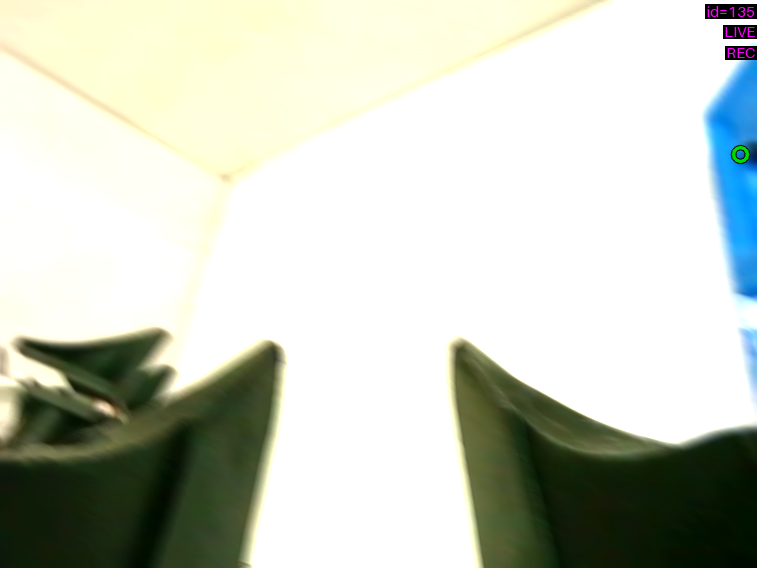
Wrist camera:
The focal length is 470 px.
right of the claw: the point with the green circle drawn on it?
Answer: Yes.
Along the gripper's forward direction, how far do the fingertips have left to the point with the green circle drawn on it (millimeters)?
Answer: 243 millimeters in the pointing direction.
